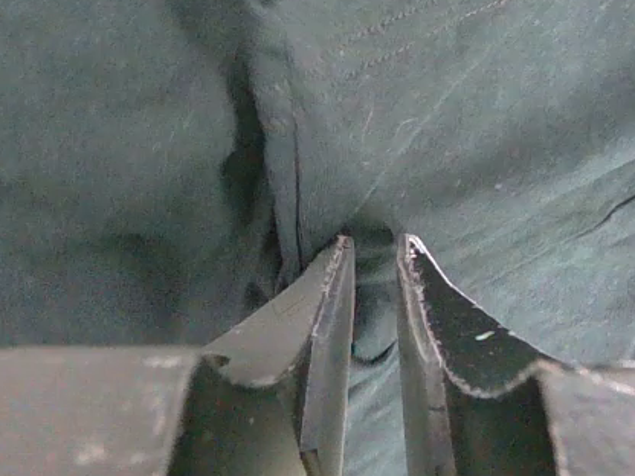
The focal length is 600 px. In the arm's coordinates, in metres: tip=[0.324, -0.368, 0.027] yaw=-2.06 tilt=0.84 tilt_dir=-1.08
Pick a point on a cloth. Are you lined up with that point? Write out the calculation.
Cloth: at (188, 43)
Spot straight below the gripper: (371, 250)
Error right in the picture: about -0.044 m
Error up in the picture: about 0.050 m
Picture right, in the arm's axes = (cos(yaw), sin(yaw)) = (cos(-2.06), sin(-2.06)) = (-0.470, -0.883)
Picture up, in the arm's axes = (-sin(yaw), cos(yaw)) = (0.883, -0.470)
Move = error right * picture right + error up * picture up = -0.044 * (-0.470, -0.883) + 0.050 * (0.883, -0.470) = (0.065, 0.015) m
Target = tip + move = (0.324, -0.368) + (0.065, 0.015) = (0.389, -0.353) m
Length of the move = sqrt(0.065^2 + 0.015^2) = 0.067 m
Lined up (within 0.02 m)? 0.067 >= 0.02, so no
